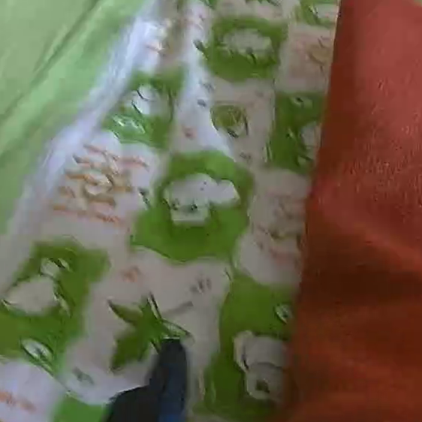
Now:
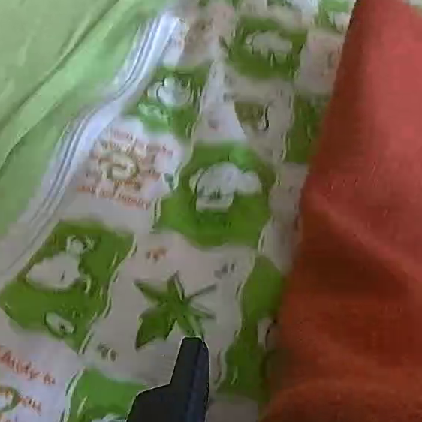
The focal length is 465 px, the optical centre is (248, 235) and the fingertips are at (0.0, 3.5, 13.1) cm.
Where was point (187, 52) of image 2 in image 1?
[163, 57]
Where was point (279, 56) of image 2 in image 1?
[258, 55]
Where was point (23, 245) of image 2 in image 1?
[1, 269]
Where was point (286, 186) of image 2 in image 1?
[266, 192]
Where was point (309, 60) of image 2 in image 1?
[290, 57]
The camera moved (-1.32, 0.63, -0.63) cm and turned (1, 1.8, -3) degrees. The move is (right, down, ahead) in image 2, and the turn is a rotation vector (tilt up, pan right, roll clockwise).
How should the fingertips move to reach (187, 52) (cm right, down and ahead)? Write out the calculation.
In image 1: (163, 57)
Lens distortion: large, but it has little effect on this depth
Without the rotation = (163, 57) rotated by (-1, -1.8, 3) degrees = (158, 61)
Shift in x = 158 − 187 = -29 px
Pixels from centre = 158 − 248 = -90 px
Depth = (focal length × move right − pixels from centre × move ahead) ÷ shift = (465 × (-1.32) − (-90) × (-0.63)) ÷ (-29) = (-613.8 − 56.7) ÷ (-29) = -670.5 ÷ (-29) = 23.1 cm
Right of the camera ≈ -3.2 cm
Down from the camera ≈ -9.7 cm
Offset = (right, down, depth) − fingertips = (-3.2, -9.7, 23.1) − (0.0, 3.5, 13.1) = (-3.2, -13.2, 10.0) cm
If I closed now, would that point be between the fingertips? no
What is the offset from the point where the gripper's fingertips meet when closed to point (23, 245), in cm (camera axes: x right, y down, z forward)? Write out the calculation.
In image 1: (1, 269)
Lens distortion: too large to triangulate
Estimated depth ≈ 15.2 cm
Right of the camera ≈ -8.0 cm
Down from the camera ≈ 0.4 cm
Offset = (right, down, depth) − fingertips = (-8.0, 0.4, 15.2) − (0.0, 3.5, 13.1) = (-8.0, -3.1, 2.1) cm
If I closed now, would that point be between the fingertips? no
